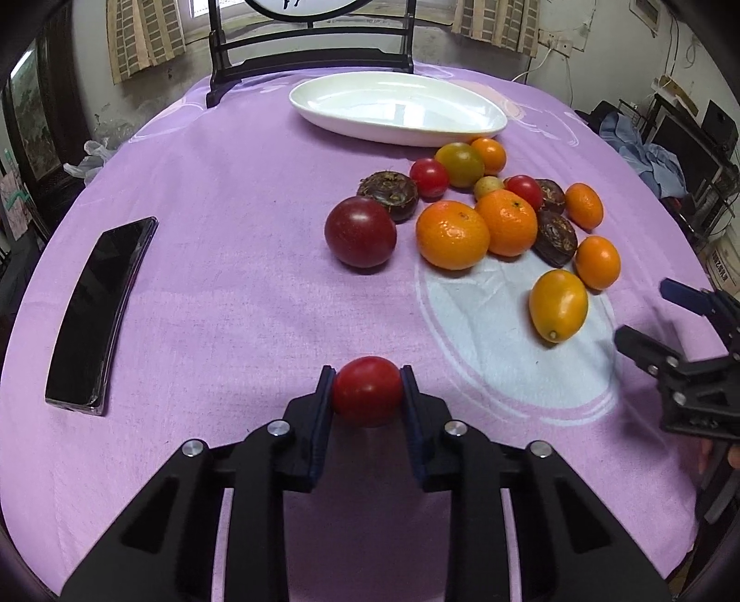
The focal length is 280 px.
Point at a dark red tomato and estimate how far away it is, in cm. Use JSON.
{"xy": [368, 387], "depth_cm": 9.9}
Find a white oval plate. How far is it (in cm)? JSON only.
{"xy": [389, 107], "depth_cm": 29.6}
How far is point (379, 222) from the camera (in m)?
0.141
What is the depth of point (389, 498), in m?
0.100
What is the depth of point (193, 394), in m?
0.118
